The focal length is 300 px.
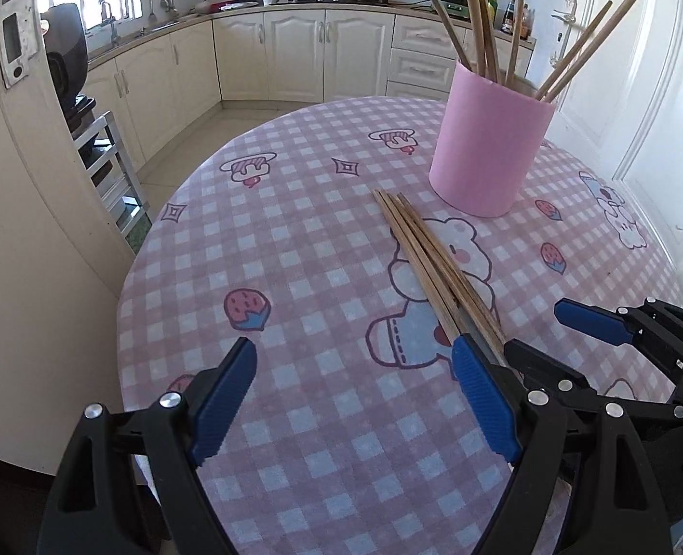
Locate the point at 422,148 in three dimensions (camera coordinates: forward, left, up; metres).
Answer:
(0.271, -0.081, 0.129)

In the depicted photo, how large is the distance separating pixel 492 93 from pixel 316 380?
19.4 centimetres

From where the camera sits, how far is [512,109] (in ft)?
0.46

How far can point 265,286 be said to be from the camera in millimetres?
174

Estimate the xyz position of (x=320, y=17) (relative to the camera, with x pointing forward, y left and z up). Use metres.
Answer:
(1.206, 0.141, 1.466)

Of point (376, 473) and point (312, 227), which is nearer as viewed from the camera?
point (376, 473)

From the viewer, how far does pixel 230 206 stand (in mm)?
213

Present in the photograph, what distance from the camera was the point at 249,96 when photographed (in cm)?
173.6

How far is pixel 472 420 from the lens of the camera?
13.0 cm

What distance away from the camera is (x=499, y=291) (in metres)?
0.18

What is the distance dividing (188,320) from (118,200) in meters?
0.74

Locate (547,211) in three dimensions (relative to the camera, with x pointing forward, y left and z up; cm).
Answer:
(22.7, -19.4, 6.0)

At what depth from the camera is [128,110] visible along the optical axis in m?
1.02

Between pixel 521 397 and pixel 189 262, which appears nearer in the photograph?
pixel 521 397

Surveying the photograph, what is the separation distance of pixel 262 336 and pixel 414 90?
180.8cm

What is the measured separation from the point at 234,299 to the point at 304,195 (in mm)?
99

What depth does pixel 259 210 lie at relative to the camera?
211mm

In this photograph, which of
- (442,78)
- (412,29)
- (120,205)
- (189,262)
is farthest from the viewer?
(442,78)

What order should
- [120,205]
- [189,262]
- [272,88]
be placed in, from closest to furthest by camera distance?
1. [189,262]
2. [120,205]
3. [272,88]

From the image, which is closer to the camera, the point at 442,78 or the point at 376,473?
the point at 376,473

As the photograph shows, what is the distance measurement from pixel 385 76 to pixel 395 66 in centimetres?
9.0

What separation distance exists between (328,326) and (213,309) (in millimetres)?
69

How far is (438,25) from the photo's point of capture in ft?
3.62
